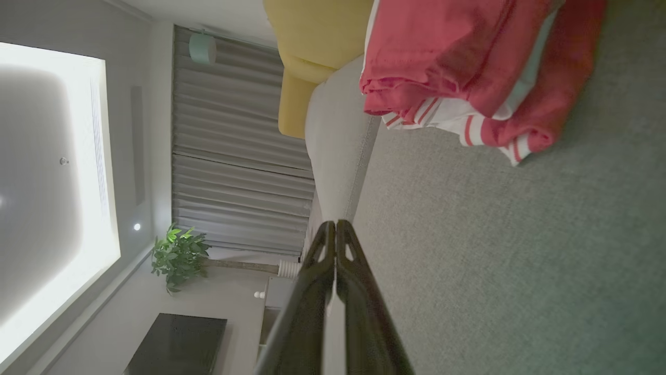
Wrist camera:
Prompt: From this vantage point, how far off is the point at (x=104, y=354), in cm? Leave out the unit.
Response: 225.0

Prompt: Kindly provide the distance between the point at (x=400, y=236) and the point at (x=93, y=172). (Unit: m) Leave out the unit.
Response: 3.334

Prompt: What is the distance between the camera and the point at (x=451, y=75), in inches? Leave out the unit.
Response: 4.6

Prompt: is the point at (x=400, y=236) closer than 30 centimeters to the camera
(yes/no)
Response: Yes

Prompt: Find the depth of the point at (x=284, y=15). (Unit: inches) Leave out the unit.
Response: 27.6

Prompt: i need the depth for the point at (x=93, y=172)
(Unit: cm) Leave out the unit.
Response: 247.2

